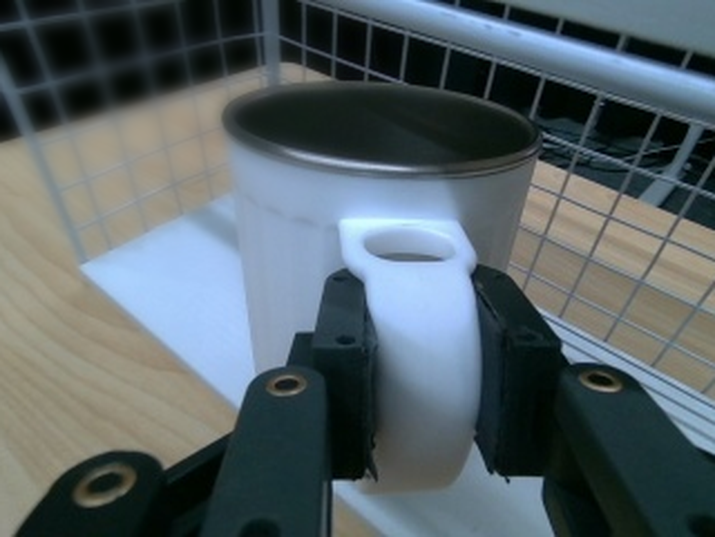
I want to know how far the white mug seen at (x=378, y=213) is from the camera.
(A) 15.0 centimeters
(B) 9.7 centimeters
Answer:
B
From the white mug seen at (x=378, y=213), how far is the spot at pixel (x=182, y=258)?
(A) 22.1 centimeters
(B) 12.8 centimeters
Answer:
A
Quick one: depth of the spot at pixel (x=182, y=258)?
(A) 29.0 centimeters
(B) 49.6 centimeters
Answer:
A
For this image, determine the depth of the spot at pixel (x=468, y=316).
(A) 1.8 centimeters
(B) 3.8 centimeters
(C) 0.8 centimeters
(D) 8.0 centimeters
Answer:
D
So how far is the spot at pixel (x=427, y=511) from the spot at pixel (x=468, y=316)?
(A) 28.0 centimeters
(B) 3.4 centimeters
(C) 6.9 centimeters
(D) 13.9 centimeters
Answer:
D
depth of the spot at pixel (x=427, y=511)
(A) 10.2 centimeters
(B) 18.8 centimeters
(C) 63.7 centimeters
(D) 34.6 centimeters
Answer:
B
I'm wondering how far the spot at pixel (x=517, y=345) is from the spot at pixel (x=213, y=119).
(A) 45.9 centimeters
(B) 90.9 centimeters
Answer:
A
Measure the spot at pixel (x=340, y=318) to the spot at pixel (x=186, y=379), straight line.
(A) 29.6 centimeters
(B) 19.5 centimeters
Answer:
B
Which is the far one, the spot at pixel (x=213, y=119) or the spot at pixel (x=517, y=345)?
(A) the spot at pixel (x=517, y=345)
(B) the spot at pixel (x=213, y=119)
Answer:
B
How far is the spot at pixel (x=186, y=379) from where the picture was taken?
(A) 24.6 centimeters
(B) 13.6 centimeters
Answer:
A
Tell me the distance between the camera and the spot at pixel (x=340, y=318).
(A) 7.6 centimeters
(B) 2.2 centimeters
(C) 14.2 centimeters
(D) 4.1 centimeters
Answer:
A
